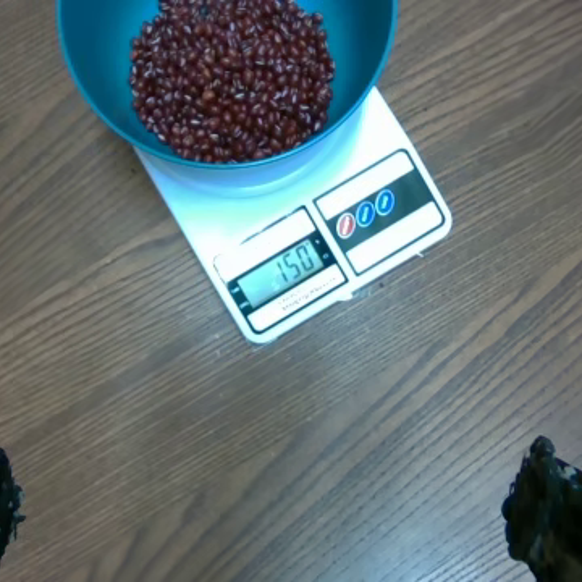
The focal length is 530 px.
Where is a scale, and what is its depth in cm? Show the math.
Location: (301, 225)
Opposite edges: (195, 252), (404, 132)
Apparent span = sqrt((404 - 195)^2 + (252 - 132)^2) = 241 px
Actual span ≈ 15.3 cm
Distance from the camera = focal length * actual span / apparent span = 530 * 15.3 / 241 = 33.6 cm
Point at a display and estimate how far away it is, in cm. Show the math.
Location: (298, 264)
Opposite edges: (246, 294), (317, 252)
Apparent span = sqrt((317 - 246)^2 + (294 - 252)^2) = 82 px
Actual span ≈ 5.2 cm
Distance from the camera = focal length * actual span / apparent span = 530 * 5.2 / 82 = 33.6 cm
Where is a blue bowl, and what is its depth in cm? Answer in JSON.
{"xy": [97, 23], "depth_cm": 28.5}
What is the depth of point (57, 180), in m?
0.355
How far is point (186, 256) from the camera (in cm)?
35.0
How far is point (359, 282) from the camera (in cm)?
33.3
